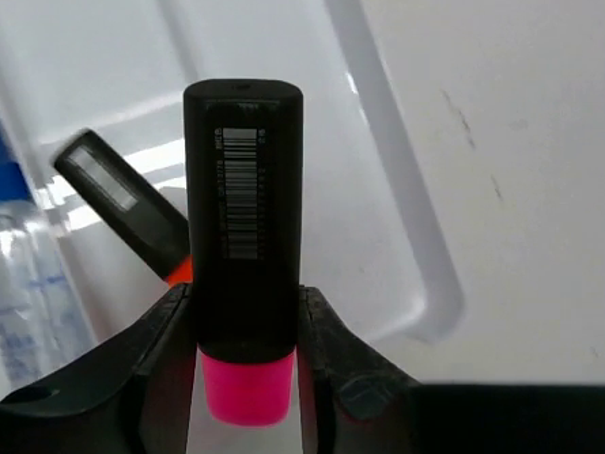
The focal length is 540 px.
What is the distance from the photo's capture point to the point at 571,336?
1.023 feet

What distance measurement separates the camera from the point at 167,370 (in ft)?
0.284

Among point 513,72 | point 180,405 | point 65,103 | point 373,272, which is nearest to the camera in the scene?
point 180,405

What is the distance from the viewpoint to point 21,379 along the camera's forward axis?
0.207 meters

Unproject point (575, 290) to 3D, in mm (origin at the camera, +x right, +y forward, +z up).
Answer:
(156, 313, -36)

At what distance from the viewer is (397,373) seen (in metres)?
0.086

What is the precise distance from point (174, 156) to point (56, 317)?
8.9cm

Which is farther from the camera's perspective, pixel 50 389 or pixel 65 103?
pixel 65 103

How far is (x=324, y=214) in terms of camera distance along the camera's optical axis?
0.886ft

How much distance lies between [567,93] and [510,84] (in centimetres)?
3.7

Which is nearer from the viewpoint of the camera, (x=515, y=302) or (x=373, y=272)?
(x=373, y=272)

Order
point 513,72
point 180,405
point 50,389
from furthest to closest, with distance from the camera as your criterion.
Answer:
point 513,72
point 180,405
point 50,389

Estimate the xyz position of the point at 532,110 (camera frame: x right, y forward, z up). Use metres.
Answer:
(0.127, 0.305, 0.064)

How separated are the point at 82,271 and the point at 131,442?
18.7cm

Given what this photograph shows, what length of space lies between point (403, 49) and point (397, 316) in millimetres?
139

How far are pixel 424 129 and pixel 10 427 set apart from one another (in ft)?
0.889

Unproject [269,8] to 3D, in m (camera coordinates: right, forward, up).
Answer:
(-0.016, 0.262, 0.107)

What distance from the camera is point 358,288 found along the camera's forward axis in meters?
0.275

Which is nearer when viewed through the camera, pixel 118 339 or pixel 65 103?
pixel 118 339

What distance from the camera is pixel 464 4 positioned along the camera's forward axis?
29.4 cm

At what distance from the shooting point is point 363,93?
27.7 centimetres

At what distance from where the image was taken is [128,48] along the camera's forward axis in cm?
24.4

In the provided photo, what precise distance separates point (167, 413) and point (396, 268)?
0.204 m
